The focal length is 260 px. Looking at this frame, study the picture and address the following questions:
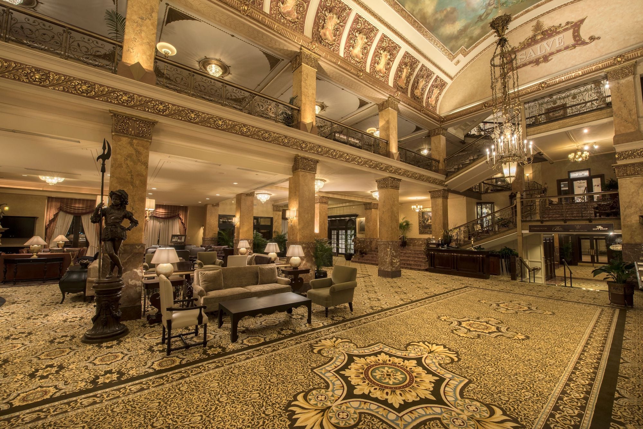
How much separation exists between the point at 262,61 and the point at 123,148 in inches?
216

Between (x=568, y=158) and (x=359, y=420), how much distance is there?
1857 cm

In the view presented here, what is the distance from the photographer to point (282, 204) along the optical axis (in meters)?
18.3

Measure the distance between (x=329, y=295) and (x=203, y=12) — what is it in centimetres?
732

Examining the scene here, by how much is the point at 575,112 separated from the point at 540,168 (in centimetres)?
576

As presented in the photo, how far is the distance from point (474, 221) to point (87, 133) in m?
13.7

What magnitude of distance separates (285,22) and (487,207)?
14.8 m

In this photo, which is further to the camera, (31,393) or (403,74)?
(403,74)

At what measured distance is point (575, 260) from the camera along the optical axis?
1480cm

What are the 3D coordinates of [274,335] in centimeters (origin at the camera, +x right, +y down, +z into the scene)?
(-73, 190, 403)

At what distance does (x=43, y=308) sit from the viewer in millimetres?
5184

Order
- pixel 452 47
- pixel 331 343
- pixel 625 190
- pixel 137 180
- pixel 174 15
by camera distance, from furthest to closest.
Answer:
pixel 452 47 → pixel 625 190 → pixel 174 15 → pixel 137 180 → pixel 331 343

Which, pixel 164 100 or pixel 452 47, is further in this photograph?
pixel 452 47

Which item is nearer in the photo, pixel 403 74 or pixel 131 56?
pixel 131 56

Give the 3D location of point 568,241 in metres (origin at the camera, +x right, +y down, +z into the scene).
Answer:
(14.52, 1.57, 15.18)

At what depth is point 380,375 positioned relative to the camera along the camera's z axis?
2.88 m

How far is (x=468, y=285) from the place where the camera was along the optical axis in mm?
8281

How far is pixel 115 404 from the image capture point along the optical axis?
92.5 inches

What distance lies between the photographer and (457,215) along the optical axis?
48.9 feet

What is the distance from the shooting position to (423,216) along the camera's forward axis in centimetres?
1650

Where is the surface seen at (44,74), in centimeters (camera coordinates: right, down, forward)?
(-455, -231, 424)

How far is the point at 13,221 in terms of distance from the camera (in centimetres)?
1116

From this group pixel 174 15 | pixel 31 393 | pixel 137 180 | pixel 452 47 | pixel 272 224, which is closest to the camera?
pixel 31 393
